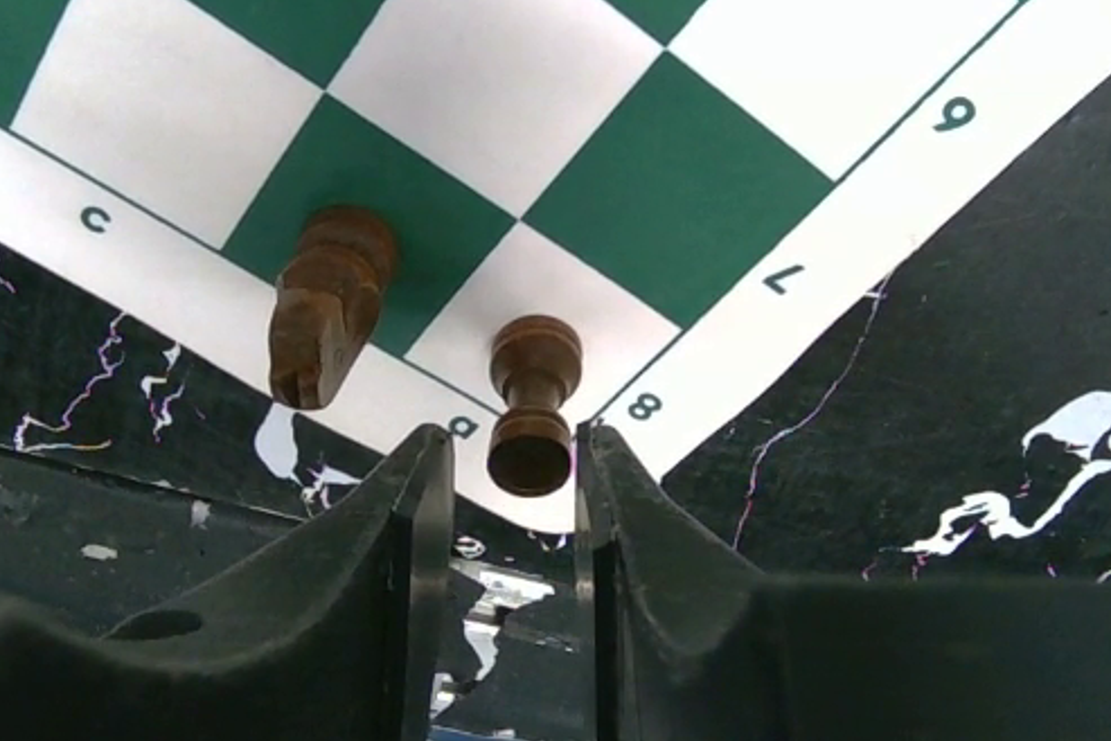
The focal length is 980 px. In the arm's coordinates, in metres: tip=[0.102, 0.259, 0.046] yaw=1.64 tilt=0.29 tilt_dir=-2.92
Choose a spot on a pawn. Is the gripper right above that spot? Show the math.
Pawn: at (535, 345)
Where the gripper would land: (513, 411)
Gap right in the picture ≈ 0.003 m
Gap up in the picture ≈ 0.001 m
Picture right, in the arm's axes = (cos(yaw), sin(yaw)) = (cos(1.64), sin(1.64)) = (-0.069, 0.998)
Picture up, in the arm's axes = (-sin(yaw), cos(yaw)) = (-0.998, -0.069)
Move = gap right * picture right + gap up * picture up = 0.003 * (-0.069, 0.998) + 0.001 * (-0.998, -0.069) = (-0.001, 0.003) m
Goal = tip + move = (0.102, 0.259) + (-0.001, 0.003) = (0.101, 0.262) m
Length of the move = sqrt((-0.001)^2 + 0.003^2) = 0.003 m
Lined up (within 0.02 m)? 0.003 < 0.02, so yes
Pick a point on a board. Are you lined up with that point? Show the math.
Board: at (647, 28)
Where the gripper would land: (513, 411)
Gap right in the picture ≈ 0.020 m
Gap up in the picture ≈ 0.055 m
Picture right, in the arm's axes = (cos(yaw), sin(yaw)) = (cos(1.64), sin(1.64)) = (-0.069, 0.998)
Picture up, in the arm's axes = (-sin(yaw), cos(yaw)) = (-0.998, -0.069)
Move = gap right * picture right + gap up * picture up = 0.020 * (-0.069, 0.998) + 0.055 * (-0.998, -0.069) = (-0.056, 0.016) m
Goal = tip + move = (0.102, 0.259) + (-0.056, 0.016) = (0.046, 0.275) m
Length of the move = sqrt((-0.056)^2 + 0.016^2) = 0.058 m
Lined up (within 0.02 m)? 0.058 >= 0.02, so no
